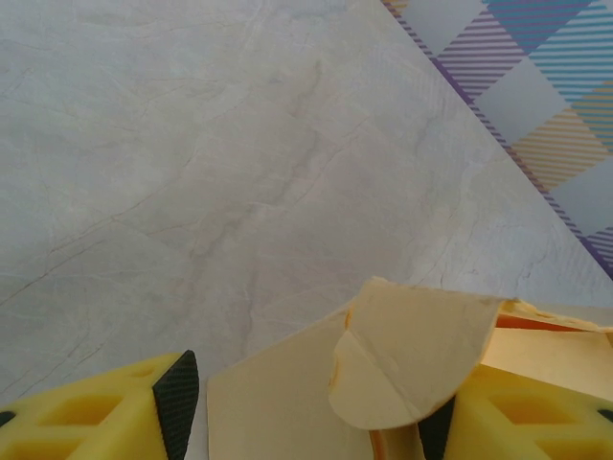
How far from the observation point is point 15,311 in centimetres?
14.0

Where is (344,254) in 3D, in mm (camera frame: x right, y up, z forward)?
(28, -15, 248)

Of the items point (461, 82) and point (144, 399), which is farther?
point (461, 82)

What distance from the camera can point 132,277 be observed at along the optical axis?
0.553ft

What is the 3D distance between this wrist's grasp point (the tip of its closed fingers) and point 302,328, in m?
0.112

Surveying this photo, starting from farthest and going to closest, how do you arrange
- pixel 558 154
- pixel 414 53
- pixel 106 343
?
1. pixel 558 154
2. pixel 414 53
3. pixel 106 343

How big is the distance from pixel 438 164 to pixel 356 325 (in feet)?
1.097

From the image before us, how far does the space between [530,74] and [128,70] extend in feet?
1.721

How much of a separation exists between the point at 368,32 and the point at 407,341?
455mm

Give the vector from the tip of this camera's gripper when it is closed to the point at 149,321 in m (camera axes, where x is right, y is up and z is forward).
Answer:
(-0.067, -0.004, 0.071)

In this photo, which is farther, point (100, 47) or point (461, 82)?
point (461, 82)

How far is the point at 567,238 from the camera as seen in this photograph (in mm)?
478

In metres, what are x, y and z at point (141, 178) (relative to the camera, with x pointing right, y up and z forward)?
(-0.083, 0.027, 0.194)

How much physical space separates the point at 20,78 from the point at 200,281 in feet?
0.442

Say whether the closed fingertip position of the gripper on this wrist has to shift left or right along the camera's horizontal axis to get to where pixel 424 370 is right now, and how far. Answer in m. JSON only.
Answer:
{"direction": "right", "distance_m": 0.023}

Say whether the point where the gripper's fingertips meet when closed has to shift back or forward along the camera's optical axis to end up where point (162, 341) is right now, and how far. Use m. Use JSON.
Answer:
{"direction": "forward", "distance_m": 0.070}

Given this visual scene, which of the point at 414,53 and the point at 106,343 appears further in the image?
the point at 414,53

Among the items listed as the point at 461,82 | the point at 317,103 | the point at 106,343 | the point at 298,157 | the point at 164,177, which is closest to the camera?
the point at 106,343

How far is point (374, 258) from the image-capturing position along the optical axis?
262 millimetres

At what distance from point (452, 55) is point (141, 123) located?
1.689 ft

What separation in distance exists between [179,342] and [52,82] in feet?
0.489

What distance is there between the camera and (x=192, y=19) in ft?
0.911

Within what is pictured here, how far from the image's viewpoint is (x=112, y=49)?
224mm

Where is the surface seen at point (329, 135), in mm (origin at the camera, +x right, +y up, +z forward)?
(22, 76, 301)

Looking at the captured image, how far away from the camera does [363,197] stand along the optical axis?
28.7 cm

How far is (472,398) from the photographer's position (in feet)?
0.218

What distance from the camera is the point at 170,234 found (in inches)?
7.42
